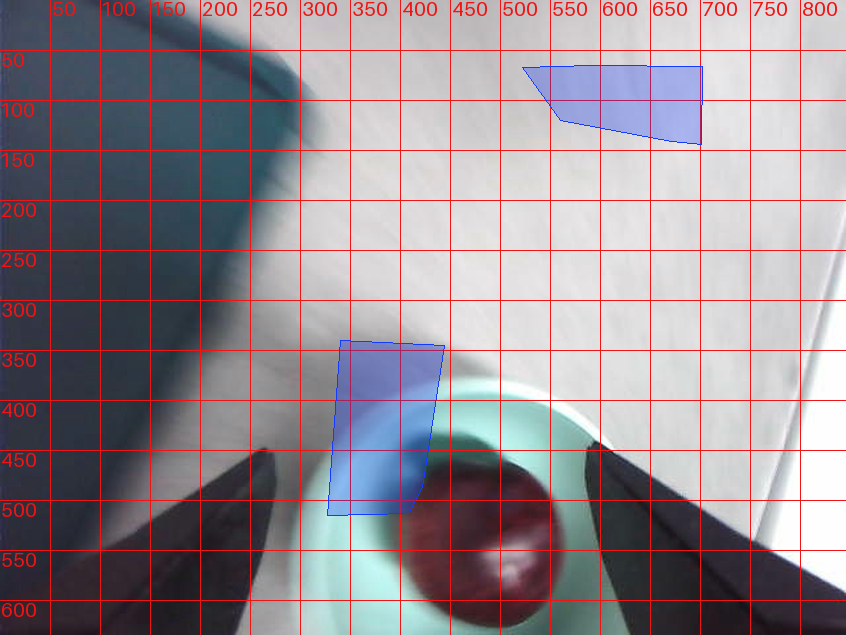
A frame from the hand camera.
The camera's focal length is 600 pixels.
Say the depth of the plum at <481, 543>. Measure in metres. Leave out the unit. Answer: 0.204
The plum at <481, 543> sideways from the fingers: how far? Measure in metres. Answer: right: 0.015
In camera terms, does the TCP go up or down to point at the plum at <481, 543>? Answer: down
